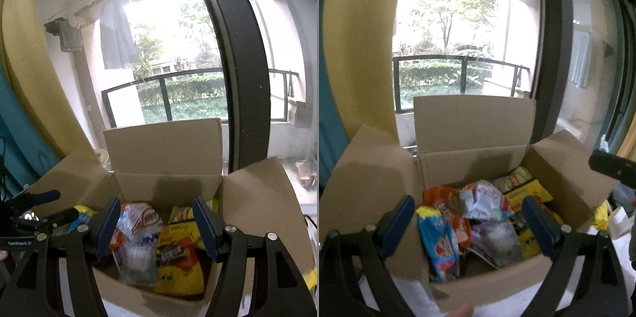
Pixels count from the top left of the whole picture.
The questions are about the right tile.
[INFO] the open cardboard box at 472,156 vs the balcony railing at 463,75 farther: the balcony railing
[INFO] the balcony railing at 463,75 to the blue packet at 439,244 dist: 1.74 meters
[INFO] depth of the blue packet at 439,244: 0.15 meters
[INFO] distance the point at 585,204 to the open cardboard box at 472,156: 0.25 meters
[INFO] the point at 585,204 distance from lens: 0.21 meters
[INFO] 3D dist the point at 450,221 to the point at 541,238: 0.20 meters
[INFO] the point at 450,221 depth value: 0.25 meters
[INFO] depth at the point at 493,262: 0.21 meters
